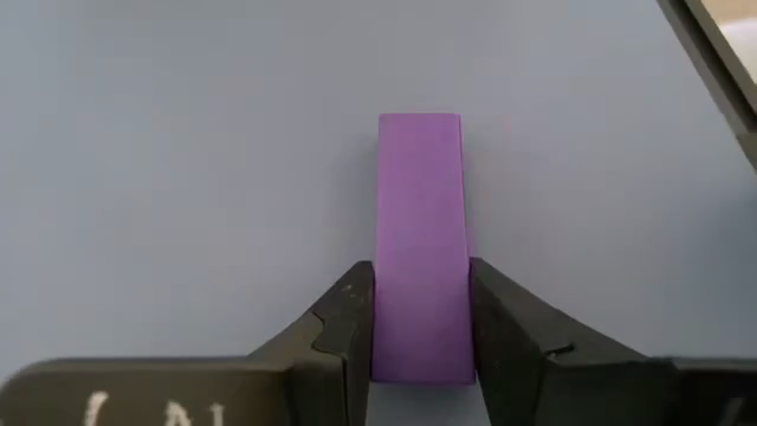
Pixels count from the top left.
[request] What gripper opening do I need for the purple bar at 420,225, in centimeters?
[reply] 2.4 cm
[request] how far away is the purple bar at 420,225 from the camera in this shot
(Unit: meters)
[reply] 0.103 m
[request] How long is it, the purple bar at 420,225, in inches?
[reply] 2.9 in
